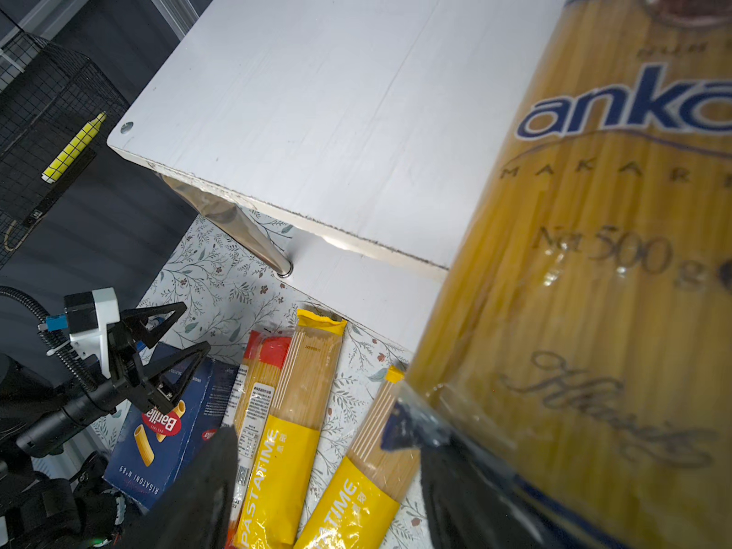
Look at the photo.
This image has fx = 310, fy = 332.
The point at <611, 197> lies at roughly 9.1cm from the camera.
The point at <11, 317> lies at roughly 49.1cm from the camera.
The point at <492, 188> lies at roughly 11.1cm from the camera.
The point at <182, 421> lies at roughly 42.4cm from the camera.
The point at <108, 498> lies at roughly 44.7cm from the camera.
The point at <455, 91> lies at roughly 15.4cm from the camera.
